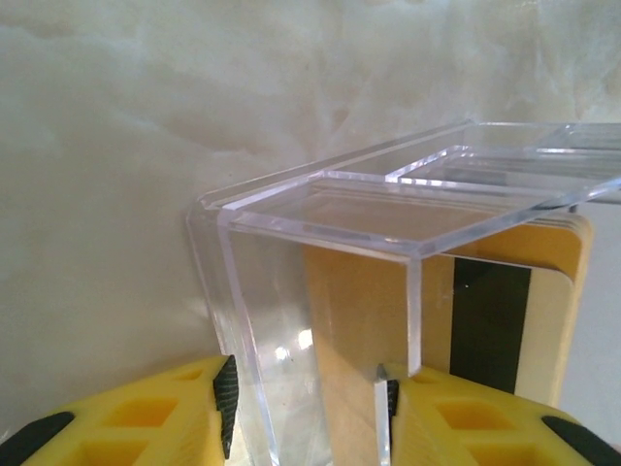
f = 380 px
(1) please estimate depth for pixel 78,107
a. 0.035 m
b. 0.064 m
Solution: b
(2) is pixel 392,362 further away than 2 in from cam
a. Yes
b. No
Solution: a
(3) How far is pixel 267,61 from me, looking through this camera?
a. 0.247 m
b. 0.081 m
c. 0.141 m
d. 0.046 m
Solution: b
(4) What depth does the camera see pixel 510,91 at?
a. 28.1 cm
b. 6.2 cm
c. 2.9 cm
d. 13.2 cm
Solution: d
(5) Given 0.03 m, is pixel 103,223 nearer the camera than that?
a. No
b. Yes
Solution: a
